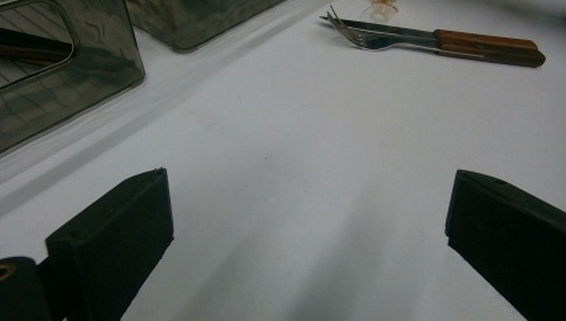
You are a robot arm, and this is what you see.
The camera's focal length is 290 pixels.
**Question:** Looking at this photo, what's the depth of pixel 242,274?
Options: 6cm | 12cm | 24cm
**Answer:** 12cm

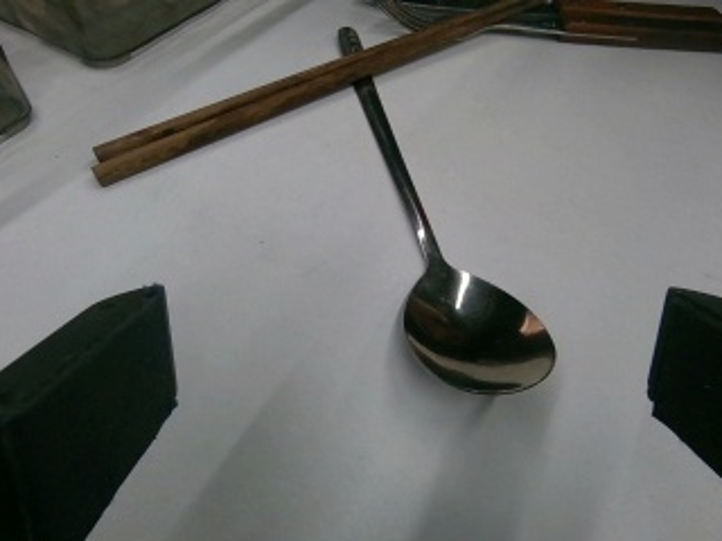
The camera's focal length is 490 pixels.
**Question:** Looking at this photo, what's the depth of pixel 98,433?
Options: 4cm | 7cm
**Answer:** 7cm

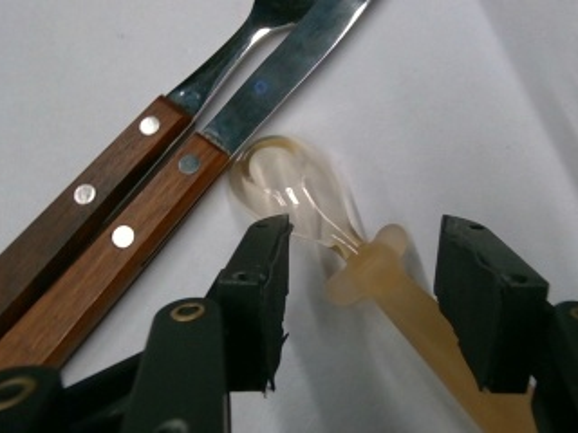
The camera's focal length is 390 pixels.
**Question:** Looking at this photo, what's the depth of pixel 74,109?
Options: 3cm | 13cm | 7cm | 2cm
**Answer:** 13cm

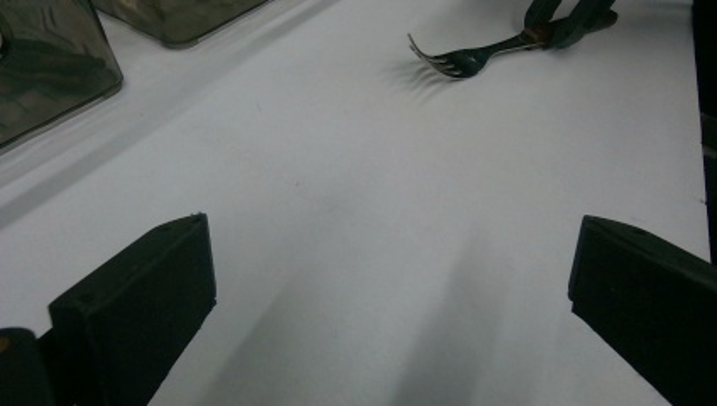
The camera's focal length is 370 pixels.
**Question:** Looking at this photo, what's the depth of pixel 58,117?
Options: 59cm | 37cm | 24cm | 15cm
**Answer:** 15cm

